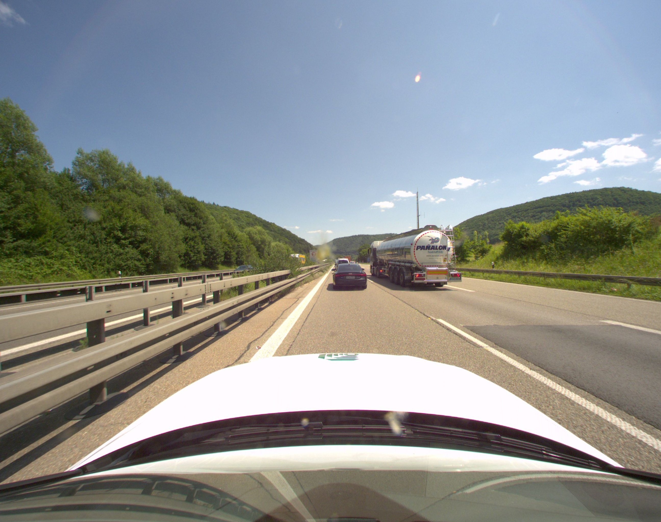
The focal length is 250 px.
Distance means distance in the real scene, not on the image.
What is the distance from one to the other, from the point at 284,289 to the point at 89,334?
8642mm

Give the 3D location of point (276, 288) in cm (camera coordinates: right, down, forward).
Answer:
(-217, 104, 910)

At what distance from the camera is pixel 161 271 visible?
3385cm

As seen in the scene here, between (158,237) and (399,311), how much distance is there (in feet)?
109

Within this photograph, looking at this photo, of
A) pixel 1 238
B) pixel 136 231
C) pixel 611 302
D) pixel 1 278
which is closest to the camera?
pixel 611 302

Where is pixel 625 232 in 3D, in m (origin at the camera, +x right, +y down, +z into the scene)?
(17.54, -1.60, 14.92)

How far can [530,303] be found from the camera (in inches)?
333

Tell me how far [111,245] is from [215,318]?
31122mm

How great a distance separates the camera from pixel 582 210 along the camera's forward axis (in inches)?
694

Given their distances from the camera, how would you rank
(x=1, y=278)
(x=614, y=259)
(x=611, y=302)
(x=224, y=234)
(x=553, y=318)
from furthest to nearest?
(x=224, y=234), (x=1, y=278), (x=614, y=259), (x=611, y=302), (x=553, y=318)

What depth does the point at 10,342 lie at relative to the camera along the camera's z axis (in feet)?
5.98

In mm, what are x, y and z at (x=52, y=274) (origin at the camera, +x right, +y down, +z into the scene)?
(-24077, 1221, 21034)

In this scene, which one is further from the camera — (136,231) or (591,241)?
(136,231)

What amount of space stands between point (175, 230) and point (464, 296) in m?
37.1

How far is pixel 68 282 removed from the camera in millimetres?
21054

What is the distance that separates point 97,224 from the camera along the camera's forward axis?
26.2 meters

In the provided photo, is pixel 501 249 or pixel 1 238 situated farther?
pixel 501 249

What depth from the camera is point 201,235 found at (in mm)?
42666

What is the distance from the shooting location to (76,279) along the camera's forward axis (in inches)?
870

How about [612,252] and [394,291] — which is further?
[612,252]

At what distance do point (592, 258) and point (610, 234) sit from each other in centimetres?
231

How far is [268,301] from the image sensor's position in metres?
9.27

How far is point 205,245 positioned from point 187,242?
409cm
